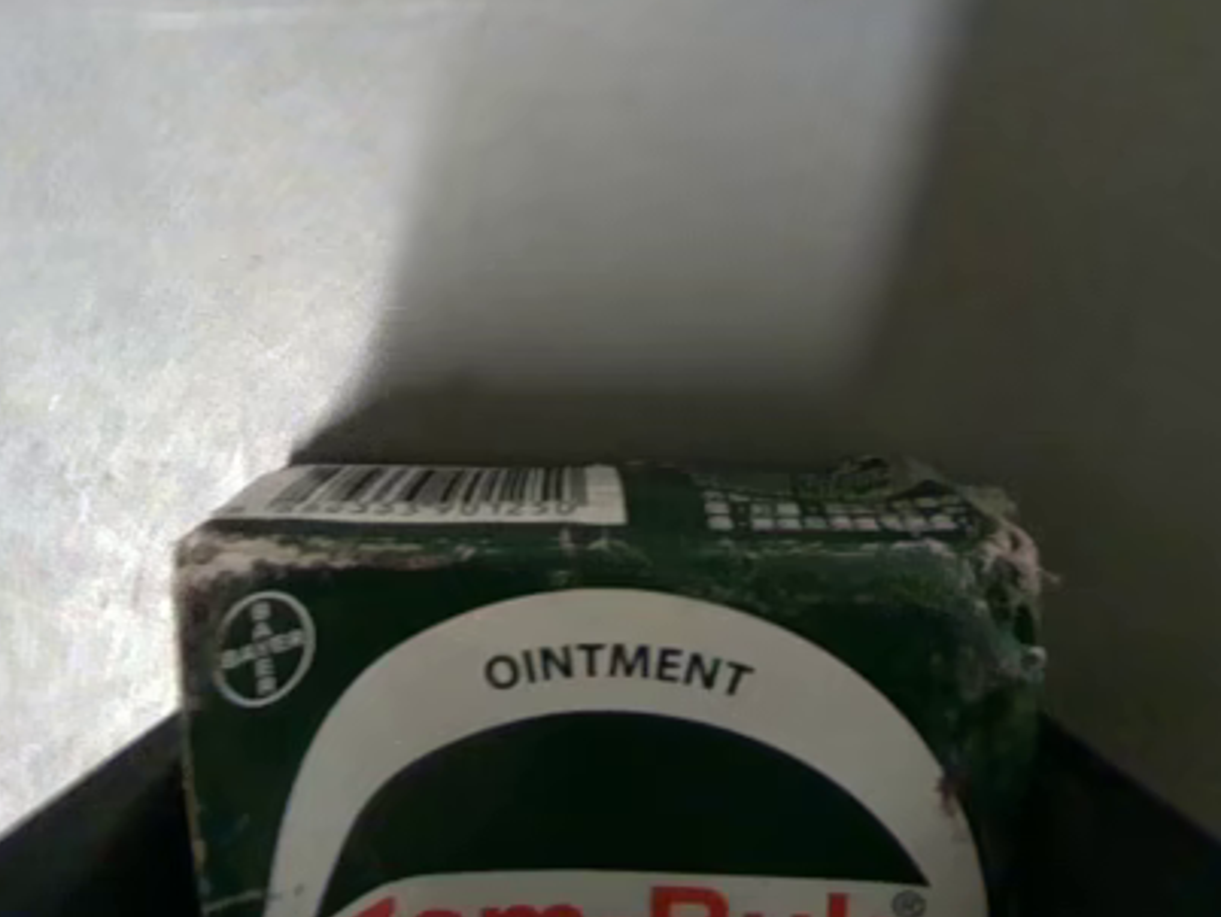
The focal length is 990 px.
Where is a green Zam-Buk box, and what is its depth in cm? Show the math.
Location: (605, 702)
Edges: (183, 696), (1037, 696)
Size in the image = 1037 - 183 = 854 px
Physical size: about 5.8 cm
Distance from the camera = focal length * physical size / size in the image = 990 * 5.8 / 854 = 6.7 cm
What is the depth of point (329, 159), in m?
0.087
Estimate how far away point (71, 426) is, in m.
0.091
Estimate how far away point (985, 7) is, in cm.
8.4
